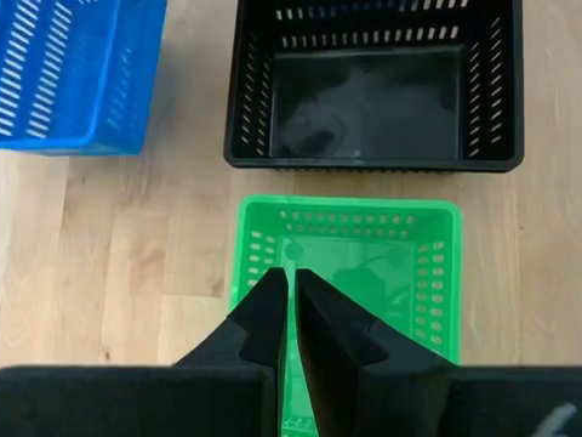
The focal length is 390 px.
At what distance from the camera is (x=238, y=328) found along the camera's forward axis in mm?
70

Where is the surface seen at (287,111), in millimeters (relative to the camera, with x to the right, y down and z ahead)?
(-3, -75, 276)

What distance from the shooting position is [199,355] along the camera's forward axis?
0.196 feet

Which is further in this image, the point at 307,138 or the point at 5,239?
the point at 5,239

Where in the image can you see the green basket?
[351, 285]

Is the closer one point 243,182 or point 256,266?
point 256,266

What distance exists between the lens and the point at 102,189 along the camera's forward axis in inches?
11.56

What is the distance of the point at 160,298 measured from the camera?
272 millimetres

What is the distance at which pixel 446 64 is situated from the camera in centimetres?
26.7

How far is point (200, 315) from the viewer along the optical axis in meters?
0.265

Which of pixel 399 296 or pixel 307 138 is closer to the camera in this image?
pixel 399 296

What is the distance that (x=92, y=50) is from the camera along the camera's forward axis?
290 mm

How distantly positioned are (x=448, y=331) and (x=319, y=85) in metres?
0.178

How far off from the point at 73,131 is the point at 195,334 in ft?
0.577

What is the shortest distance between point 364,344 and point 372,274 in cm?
19.0

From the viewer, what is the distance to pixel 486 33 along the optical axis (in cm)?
23.8

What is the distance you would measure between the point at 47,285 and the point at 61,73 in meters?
0.163

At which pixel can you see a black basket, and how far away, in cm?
[375,85], 27.1 cm

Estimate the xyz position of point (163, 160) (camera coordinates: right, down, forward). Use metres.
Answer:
(-0.097, -0.044, 0.290)
